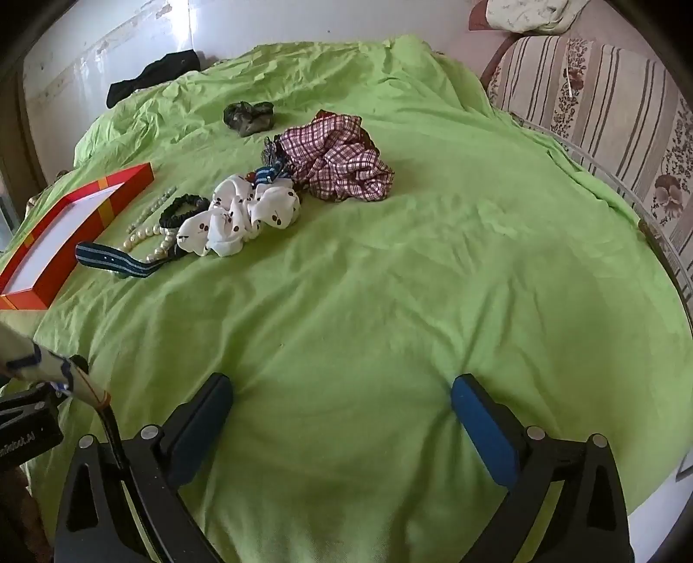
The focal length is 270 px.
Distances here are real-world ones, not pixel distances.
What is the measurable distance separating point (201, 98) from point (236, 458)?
0.656 m

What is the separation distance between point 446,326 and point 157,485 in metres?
0.123

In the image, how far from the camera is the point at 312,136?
17.9 centimetres

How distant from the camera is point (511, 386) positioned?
0.092m

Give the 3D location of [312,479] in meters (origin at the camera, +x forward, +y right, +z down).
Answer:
(0.076, -0.010, 0.062)

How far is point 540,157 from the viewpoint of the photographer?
0.290m

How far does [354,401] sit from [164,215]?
0.750 ft

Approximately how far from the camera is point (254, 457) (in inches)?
3.18

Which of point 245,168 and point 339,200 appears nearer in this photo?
point 339,200

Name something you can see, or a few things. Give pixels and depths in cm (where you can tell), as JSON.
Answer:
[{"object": "plaid scrunchie", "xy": [341, 160], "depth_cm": 18.3}, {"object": "striped sofa", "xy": [607, 108]}]

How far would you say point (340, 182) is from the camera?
19.0 centimetres

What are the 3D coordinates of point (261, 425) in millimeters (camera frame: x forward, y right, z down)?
(89, -30, 48)

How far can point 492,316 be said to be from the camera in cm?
11.6

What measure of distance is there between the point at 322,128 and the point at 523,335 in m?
0.196

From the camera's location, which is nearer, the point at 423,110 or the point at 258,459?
the point at 258,459

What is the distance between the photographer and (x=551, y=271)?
0.136 meters

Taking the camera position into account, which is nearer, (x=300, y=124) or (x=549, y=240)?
(x=549, y=240)

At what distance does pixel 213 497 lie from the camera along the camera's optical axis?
0.224 feet
